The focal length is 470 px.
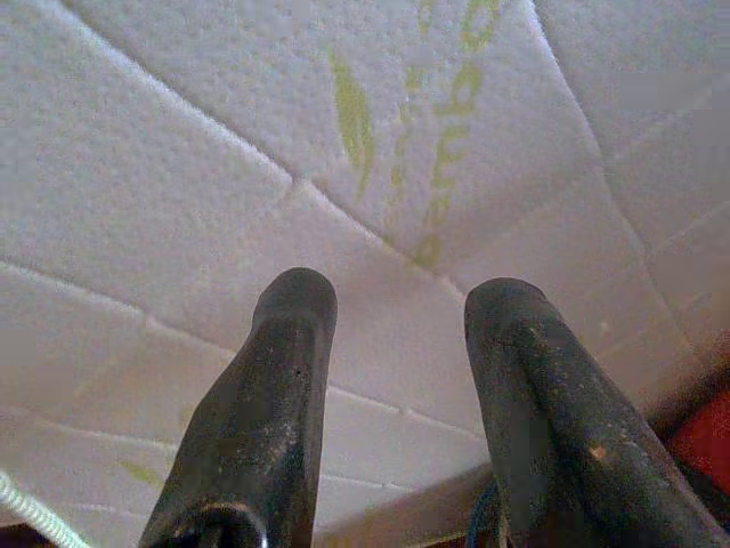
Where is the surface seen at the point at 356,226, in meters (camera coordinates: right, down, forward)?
(-0.004, -0.022, 0.216)

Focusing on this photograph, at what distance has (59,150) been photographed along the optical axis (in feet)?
0.522

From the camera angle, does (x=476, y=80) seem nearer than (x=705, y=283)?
Yes

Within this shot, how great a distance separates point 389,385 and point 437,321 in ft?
0.229

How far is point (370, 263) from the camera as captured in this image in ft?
0.769

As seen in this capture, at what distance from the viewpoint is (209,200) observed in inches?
7.37

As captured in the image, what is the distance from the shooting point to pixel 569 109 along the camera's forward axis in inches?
7.72

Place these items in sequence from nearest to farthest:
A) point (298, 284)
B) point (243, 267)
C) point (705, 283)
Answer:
point (298, 284), point (243, 267), point (705, 283)

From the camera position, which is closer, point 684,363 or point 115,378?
point 115,378

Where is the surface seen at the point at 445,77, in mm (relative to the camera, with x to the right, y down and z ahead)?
(30, -74, 173)

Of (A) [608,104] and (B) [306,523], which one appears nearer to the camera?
(B) [306,523]

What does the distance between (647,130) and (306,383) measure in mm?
222

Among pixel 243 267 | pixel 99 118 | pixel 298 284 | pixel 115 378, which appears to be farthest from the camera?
pixel 115 378

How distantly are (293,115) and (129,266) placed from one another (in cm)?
9.9

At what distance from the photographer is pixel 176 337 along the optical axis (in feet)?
0.782

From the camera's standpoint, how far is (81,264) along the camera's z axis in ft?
0.638

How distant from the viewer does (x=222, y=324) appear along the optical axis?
0.241m

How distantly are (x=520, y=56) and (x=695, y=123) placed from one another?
0.112 metres

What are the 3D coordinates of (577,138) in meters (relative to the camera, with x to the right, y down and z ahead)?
(0.097, -0.062, 0.209)

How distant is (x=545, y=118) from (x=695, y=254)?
185mm

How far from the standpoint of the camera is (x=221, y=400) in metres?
0.063

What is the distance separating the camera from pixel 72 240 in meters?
0.185

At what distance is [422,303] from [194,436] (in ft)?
0.698
